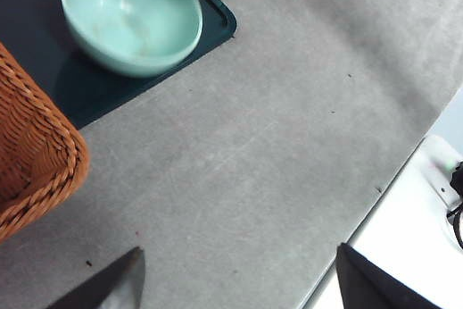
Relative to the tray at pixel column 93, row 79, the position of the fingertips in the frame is lower.
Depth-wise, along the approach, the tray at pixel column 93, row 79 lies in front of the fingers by 28.1 cm.
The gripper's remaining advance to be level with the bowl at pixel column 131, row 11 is 33.4 cm.
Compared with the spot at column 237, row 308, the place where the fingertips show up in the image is higher.
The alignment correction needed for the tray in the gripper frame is 14.2 cm left and 0.8 cm up.
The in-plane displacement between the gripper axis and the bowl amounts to 11.3 cm left and 6.8 cm up.
